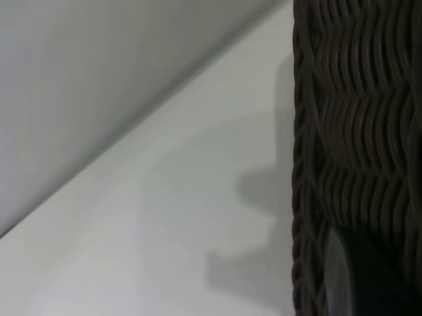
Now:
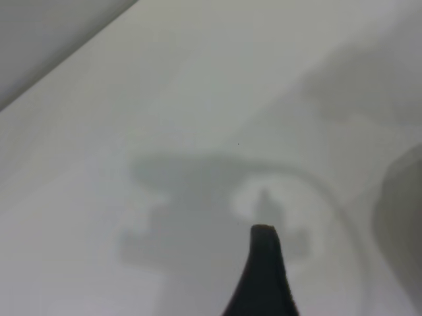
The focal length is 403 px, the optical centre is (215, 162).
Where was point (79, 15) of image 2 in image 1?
[137, 82]
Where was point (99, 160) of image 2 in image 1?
[153, 239]
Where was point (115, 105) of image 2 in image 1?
[171, 177]
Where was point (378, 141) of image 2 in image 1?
out of view
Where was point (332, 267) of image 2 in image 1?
out of view
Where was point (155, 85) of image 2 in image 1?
[216, 155]
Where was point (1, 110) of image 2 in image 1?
[62, 181]
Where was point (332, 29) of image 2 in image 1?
out of view
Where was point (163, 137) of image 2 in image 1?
[222, 215]
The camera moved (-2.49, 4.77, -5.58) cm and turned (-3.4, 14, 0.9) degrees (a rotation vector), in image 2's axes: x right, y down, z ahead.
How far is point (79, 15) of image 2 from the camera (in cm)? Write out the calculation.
Same point in image 1: (137, 82)
Lens distortion: small
With the camera's turn undone = (137, 82) rotated by (3.4, -14, -0.9) degrees = (24, 51)
Disparity in x = 24 - 79 = -55 px
Pixels from centre = 24 - 215 = -191 px
Depth = (focal length * move right - pixels from centre * move ahead) / disparity = (403 * (-2.49) - (-191) * (-5.58)) / (-55) = (-1003.47 - 1065.78) / (-55) = -2069.25 / (-55) = 37.6 cm
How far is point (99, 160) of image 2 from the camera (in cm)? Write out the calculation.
Same point in image 1: (153, 239)
Lens distortion: small
With the camera's turn undone = (153, 239) rotated by (3.4, -14, -0.9) degrees = (48, 221)
Disparity in y = 221 - 160 = 61 px
Pixels from centre = 221 - 162 = 59 px
Depth = (focal length * move down - pixels from centre * move ahead) / disparity = (403 * 4.77 - 59 * (-5.58)) / 61 = (1922.31 - (-329.22)) / 61 = 2251.53 / 61 = 36.9 cm
